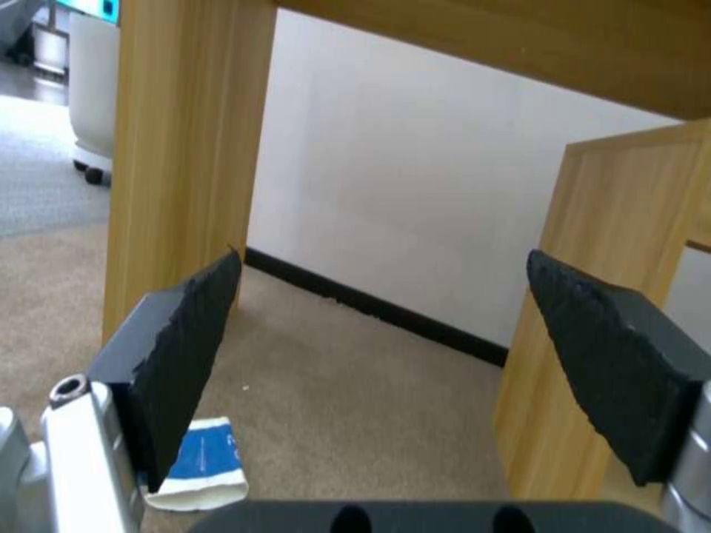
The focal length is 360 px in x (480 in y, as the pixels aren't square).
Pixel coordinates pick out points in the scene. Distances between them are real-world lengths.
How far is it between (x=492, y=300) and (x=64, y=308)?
1.041m

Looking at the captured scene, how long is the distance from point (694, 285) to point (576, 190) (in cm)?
62.9

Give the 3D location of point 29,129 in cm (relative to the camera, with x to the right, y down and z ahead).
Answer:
(-180.9, -57.1, 199.1)

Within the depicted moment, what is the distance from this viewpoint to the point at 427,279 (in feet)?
3.536

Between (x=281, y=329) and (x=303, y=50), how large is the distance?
62.4 centimetres

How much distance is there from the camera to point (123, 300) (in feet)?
1.811

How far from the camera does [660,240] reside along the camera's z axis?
386 mm

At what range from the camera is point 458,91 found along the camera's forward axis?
1002 millimetres

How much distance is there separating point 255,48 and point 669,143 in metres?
0.713

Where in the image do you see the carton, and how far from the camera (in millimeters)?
(201, 463), 484 millimeters

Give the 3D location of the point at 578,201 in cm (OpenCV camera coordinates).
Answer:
(37.5, -8.1, 59.9)

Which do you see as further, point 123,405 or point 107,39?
point 107,39

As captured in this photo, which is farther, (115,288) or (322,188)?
(322,188)

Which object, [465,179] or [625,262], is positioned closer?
[625,262]

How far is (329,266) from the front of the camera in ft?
3.715

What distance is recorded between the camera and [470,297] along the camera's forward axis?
3.474ft

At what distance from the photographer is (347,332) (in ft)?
3.224

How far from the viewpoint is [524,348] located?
69.9 cm
